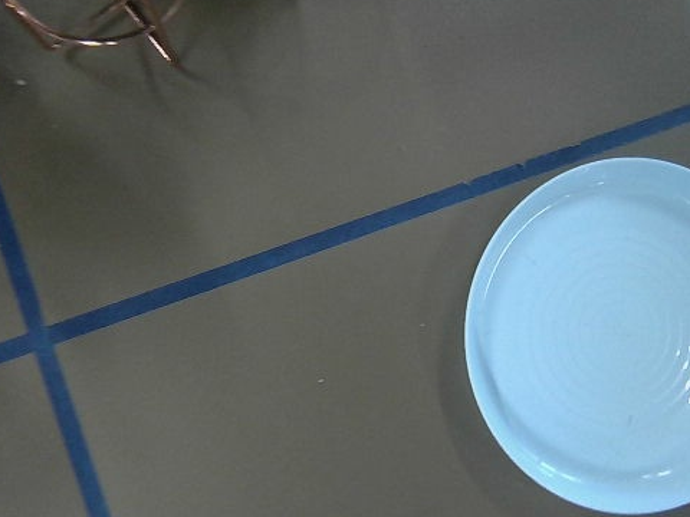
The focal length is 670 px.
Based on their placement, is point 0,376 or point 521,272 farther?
point 521,272

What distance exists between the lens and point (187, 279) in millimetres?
297

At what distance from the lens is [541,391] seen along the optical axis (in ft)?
1.039

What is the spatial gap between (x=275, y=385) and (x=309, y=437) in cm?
2.8

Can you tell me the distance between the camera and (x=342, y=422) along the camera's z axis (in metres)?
0.298

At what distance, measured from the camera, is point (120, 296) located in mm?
293

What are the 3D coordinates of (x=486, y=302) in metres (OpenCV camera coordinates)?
(0.067, 0.021, 0.315)

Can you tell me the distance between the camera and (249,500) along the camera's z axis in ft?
0.954

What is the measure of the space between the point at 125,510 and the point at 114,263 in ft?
0.349

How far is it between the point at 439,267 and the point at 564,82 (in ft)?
0.361

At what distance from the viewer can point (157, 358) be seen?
0.291 m

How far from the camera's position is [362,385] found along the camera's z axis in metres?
0.301

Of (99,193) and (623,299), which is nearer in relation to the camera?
(99,193)

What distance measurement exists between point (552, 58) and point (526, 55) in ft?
0.043

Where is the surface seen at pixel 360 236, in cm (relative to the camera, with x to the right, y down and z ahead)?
(0.7, -1.0, 30.6)

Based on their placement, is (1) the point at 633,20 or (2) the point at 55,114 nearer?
(2) the point at 55,114

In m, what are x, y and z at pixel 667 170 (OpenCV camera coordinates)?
(0.158, -0.043, 0.326)

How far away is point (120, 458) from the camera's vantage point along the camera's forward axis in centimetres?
28.6

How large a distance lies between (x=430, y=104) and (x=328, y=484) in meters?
0.181

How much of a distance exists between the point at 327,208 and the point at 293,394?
8.5cm

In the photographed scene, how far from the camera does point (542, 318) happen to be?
12.61 inches
